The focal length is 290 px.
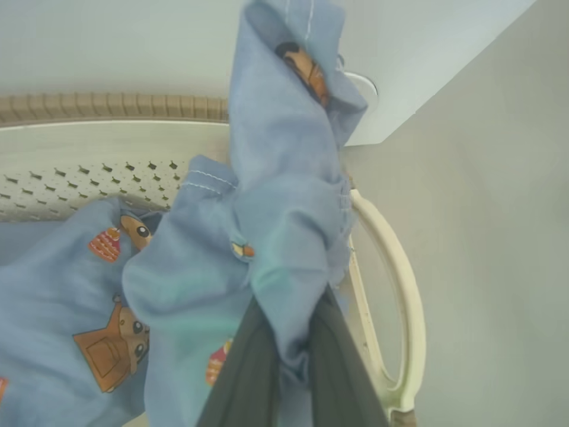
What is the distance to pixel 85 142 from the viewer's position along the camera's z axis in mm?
167

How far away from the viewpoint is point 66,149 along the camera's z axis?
0.553 ft

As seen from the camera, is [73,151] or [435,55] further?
[435,55]

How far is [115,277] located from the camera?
20.2cm

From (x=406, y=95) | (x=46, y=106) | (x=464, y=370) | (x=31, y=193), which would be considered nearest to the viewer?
(x=46, y=106)

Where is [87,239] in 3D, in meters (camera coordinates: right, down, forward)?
(-0.129, 0.017, 0.196)

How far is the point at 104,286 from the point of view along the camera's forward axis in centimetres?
19.5

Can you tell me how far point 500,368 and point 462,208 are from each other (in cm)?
19.2

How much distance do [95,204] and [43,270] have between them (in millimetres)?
54

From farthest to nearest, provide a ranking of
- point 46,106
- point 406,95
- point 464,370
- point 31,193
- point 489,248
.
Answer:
point 489,248
point 464,370
point 406,95
point 31,193
point 46,106

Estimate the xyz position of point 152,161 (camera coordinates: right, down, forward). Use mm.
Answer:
(-85, -33, 195)

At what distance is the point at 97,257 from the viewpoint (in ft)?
0.646

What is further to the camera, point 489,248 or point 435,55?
point 489,248

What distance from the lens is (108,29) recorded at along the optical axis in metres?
0.133

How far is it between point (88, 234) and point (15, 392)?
0.096m

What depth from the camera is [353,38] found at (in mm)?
171

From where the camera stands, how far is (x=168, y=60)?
0.513 ft

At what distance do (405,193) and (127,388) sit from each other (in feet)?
1.072

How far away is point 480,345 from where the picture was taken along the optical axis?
0.307 meters

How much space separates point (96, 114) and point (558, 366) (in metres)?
0.521

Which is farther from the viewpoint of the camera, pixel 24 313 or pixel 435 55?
pixel 435 55

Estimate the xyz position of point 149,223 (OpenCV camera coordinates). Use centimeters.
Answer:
(-10.6, 0.9, 23.7)

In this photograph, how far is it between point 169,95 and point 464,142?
377 millimetres
